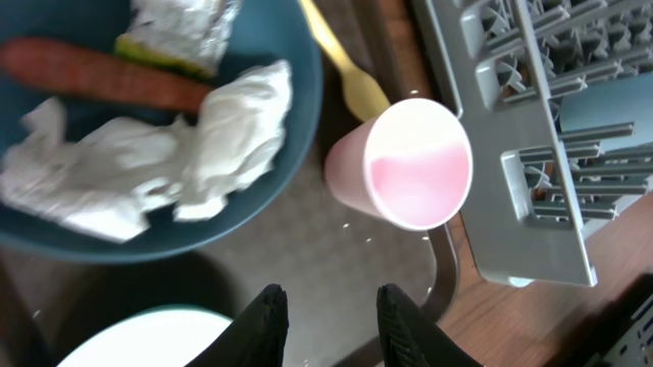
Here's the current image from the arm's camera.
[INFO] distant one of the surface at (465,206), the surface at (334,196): the surface at (465,206)
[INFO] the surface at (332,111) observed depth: 260 millimeters
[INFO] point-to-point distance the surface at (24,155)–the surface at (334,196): 181 millimeters
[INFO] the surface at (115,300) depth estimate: 201 millimeters
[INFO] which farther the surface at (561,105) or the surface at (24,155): the surface at (561,105)
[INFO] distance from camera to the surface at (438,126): 208 millimeters
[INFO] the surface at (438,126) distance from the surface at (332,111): 87 millimeters
